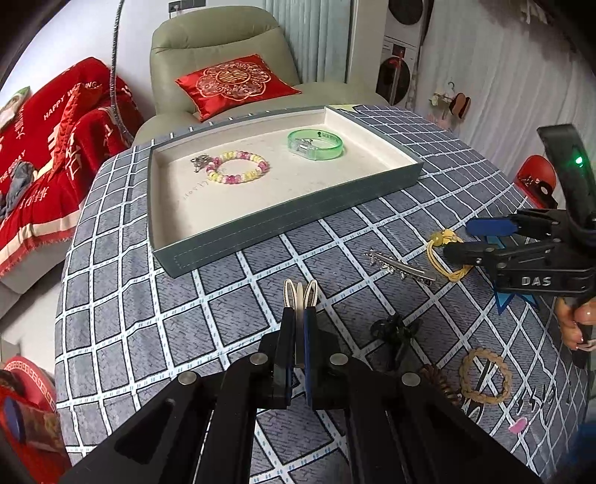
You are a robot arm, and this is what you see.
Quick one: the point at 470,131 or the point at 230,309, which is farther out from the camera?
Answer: point at 470,131
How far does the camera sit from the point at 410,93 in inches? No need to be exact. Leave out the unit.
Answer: 66
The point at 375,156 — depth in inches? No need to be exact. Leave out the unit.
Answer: 11
